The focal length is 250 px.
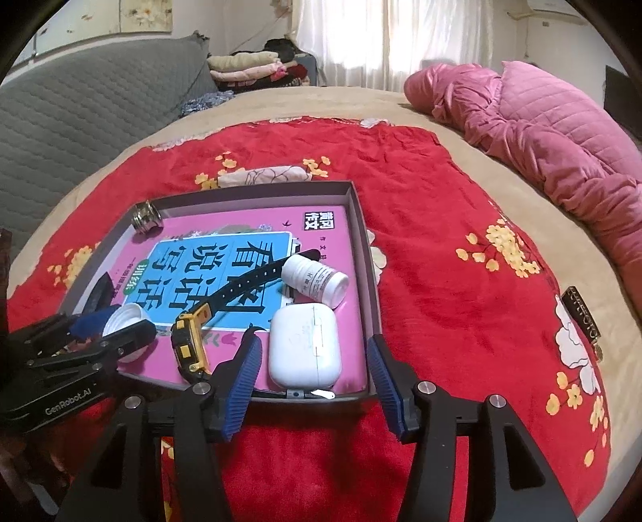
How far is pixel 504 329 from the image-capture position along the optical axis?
16.5cm

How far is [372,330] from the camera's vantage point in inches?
5.86

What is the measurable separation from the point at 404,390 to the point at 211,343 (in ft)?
0.457

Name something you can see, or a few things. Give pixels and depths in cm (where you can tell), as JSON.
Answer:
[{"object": "small white bottle", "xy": [315, 279], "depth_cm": 17.1}, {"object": "white earbud case", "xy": [305, 345], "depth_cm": 14.0}, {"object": "pink quilted coat", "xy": [541, 132]}, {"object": "red flowered blanket", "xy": [441, 249], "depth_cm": 22.5}]

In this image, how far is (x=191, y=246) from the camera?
0.241 metres

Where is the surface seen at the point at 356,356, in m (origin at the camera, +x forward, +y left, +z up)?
(0.153, -0.026, -0.053)

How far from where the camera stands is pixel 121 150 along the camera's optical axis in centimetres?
66.0

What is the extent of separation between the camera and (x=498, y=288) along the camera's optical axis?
189 millimetres

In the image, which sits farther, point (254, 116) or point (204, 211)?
point (254, 116)

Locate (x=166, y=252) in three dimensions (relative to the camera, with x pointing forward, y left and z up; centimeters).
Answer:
(23.8, 16.5, 2.5)

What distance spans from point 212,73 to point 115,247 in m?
1.762

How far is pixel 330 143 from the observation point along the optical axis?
43.6cm

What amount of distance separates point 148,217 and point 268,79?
170.3cm

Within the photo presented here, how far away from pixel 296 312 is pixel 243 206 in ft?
0.580

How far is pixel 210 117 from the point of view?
29.44 inches

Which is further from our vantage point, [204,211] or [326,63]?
[326,63]

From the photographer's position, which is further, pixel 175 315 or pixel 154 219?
pixel 154 219

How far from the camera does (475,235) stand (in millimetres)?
247
